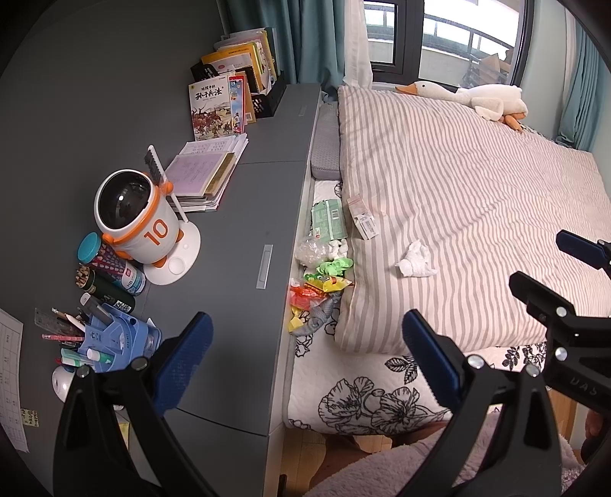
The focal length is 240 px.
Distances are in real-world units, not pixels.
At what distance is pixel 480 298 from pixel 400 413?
29.8cm

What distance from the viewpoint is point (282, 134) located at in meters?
0.70

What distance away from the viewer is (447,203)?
1.846 feet

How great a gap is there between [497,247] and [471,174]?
11.86 inches

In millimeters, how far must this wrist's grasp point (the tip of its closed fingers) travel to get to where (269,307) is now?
303

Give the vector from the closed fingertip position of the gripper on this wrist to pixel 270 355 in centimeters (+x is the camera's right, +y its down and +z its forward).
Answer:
(-6.3, 15.0, 24.0)

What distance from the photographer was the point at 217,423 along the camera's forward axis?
307 millimetres

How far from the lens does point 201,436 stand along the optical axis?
0.956ft

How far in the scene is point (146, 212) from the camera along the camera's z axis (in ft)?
1.11

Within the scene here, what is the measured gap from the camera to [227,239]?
50.2 centimetres

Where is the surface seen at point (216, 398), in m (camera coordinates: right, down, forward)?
(-0.161, 0.267, 0.333)

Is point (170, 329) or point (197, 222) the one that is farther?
point (197, 222)

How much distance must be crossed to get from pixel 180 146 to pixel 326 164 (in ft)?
1.57

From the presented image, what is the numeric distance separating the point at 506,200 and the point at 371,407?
0.74 meters

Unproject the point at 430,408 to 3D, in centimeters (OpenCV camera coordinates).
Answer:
(25.7, 33.5, 35.4)

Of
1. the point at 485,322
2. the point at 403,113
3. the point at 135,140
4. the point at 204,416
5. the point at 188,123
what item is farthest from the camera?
the point at 403,113

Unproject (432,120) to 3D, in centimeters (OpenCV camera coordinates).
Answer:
(50.5, -51.2, 74.3)

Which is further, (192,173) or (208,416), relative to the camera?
(192,173)

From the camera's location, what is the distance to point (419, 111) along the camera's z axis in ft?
2.48

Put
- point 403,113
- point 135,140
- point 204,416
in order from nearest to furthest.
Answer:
point 204,416
point 135,140
point 403,113

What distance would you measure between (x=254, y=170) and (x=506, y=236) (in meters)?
0.77

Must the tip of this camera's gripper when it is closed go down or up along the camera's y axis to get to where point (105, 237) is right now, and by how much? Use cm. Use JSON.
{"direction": "up", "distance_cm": 5.3}

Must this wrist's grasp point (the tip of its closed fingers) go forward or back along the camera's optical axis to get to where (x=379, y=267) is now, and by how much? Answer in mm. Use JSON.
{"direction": "forward", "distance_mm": 294}

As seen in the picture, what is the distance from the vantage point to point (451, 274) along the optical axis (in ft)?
1.41

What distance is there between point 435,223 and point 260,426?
1.908ft

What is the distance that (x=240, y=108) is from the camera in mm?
649

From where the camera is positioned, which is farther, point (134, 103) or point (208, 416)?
point (134, 103)
